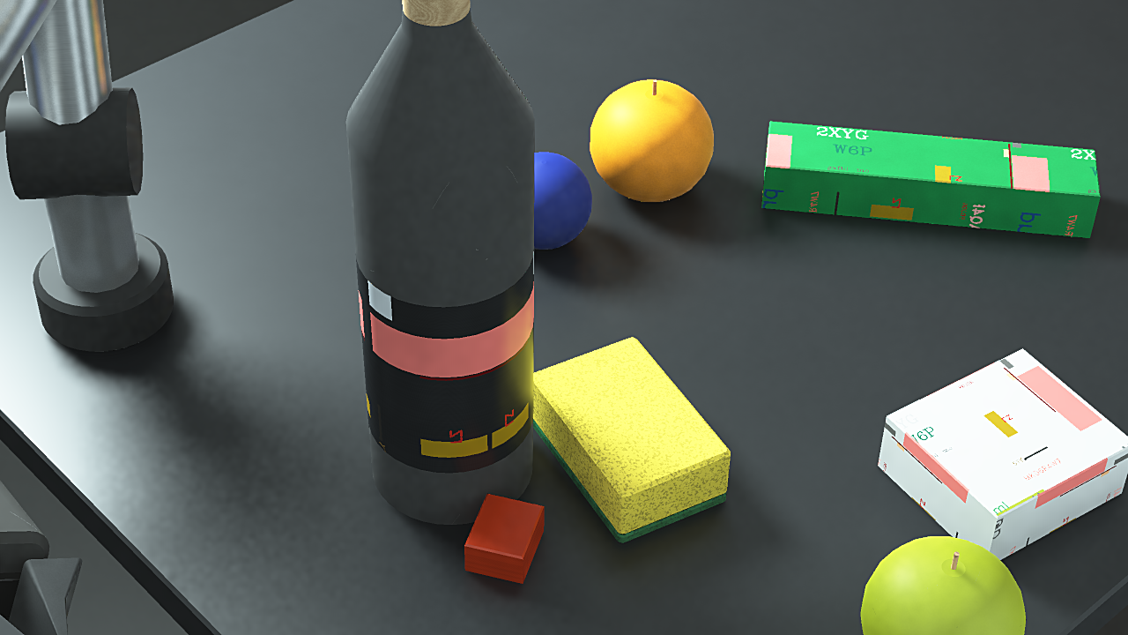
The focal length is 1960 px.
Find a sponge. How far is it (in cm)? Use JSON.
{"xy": [629, 439], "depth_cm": 103.6}
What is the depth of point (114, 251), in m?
1.109
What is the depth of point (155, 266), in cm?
113.9
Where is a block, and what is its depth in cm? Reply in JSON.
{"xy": [504, 538], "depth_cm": 100.7}
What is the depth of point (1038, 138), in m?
1.300
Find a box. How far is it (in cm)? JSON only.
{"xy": [931, 179], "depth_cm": 121.0}
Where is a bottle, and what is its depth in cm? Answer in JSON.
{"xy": [445, 266], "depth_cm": 92.0}
